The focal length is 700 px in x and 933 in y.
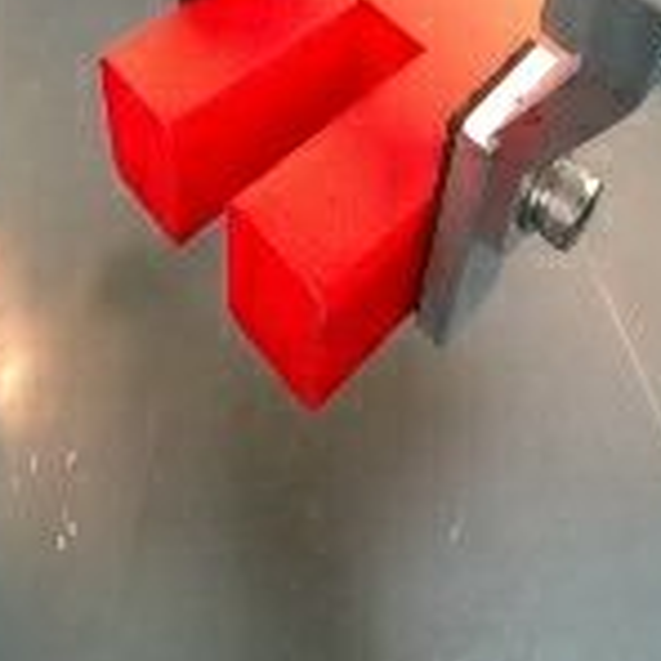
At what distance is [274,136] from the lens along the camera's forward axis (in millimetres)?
150

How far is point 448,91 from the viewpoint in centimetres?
14.2

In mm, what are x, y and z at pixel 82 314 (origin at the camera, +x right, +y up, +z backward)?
(-93, 4, -256)

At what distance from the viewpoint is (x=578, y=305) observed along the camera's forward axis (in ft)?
0.853

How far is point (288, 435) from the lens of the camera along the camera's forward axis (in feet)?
0.770

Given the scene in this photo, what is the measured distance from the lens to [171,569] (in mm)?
213

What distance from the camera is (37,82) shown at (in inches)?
12.38

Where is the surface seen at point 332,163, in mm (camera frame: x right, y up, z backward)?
(0, 23, -129)

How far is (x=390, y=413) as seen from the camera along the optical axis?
239 millimetres

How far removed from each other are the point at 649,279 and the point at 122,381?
194 millimetres

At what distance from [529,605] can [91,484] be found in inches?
5.47

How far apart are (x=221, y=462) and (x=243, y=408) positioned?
0.017 metres

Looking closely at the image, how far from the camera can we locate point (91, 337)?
0.251 m

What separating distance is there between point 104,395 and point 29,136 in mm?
114

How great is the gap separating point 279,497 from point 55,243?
0.124m

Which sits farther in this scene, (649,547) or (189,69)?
(649,547)

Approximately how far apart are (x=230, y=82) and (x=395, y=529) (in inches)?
4.92

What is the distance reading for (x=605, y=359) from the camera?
25.0 cm

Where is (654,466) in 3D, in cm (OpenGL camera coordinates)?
(10.3, -3.3, -23.2)

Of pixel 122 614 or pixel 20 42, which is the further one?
pixel 20 42

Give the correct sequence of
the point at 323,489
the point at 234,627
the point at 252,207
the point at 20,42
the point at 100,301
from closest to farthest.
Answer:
the point at 252,207, the point at 234,627, the point at 323,489, the point at 100,301, the point at 20,42

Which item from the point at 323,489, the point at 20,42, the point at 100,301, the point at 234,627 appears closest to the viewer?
the point at 234,627

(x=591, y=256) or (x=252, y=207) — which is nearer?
(x=252, y=207)
